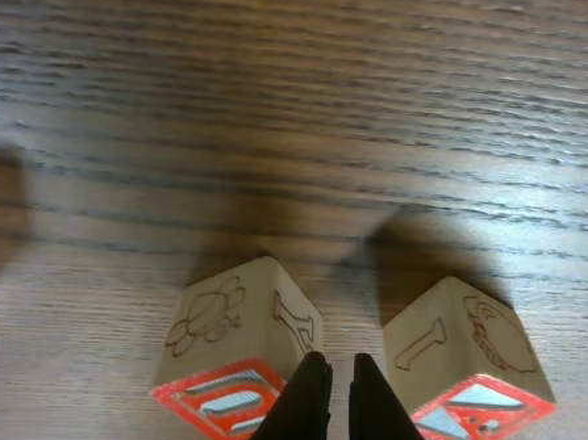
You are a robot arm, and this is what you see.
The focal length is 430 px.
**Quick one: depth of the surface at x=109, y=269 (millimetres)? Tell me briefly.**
118 millimeters, roughly.

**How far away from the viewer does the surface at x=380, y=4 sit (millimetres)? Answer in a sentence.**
It's 74 millimeters away.

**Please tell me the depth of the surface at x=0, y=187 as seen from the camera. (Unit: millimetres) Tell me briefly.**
Roughly 103 millimeters.

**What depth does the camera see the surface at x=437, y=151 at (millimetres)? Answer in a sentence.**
It's roughly 91 millimeters from the lens.

